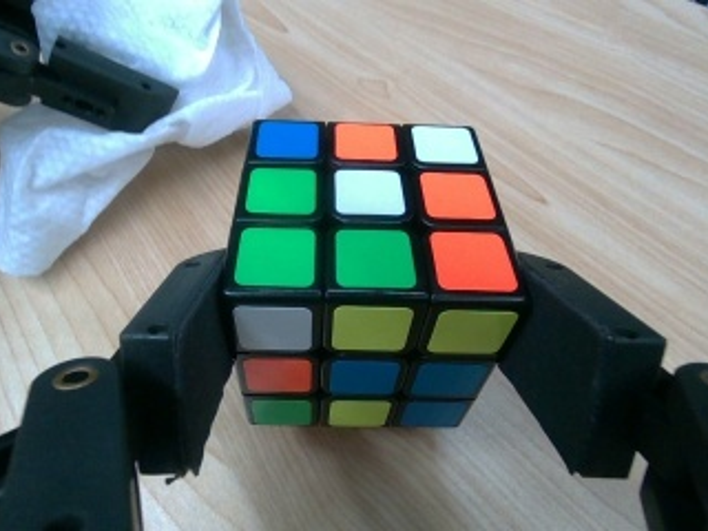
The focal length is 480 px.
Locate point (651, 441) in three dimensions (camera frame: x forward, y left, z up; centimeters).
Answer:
(6.9, -4.1, -2.4)

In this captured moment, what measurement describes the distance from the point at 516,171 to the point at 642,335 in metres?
0.153

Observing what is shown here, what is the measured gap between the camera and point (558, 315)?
0.075 meters

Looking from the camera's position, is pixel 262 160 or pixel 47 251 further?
pixel 47 251

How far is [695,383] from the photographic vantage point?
6.4 cm

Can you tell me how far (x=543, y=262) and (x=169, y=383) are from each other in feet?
0.216

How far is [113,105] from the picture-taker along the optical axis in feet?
0.502

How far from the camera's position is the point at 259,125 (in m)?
0.098

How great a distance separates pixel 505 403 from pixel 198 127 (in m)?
0.140

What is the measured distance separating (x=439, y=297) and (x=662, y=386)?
0.032m

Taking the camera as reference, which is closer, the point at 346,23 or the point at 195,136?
the point at 195,136

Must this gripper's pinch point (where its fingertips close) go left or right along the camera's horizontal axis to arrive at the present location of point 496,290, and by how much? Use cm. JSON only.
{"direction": "right", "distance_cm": 2.2}

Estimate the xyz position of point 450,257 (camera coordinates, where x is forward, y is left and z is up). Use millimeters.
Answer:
(81, -16, 1)

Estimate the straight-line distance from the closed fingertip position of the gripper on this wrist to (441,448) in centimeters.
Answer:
6.0

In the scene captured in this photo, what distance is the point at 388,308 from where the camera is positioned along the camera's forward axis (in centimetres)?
7.7

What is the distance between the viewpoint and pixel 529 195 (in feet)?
0.658

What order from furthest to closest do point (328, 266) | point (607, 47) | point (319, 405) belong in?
point (607, 47), point (319, 405), point (328, 266)

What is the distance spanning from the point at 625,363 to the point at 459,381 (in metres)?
0.035

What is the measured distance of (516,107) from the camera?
0.234 metres

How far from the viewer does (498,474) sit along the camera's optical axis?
137 mm

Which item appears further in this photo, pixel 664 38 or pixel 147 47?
pixel 664 38

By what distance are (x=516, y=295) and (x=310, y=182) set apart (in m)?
0.041

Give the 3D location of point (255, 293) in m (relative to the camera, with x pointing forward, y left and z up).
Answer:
(0.074, 0.015, -0.004)

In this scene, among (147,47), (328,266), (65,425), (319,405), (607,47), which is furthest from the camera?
(607,47)

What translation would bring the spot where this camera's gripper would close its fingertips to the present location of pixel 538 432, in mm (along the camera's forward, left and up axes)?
(32, -53, -42)

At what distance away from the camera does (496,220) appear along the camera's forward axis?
87 millimetres

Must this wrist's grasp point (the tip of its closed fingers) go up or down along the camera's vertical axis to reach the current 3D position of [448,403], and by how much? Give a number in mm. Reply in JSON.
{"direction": "down", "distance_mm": 23}
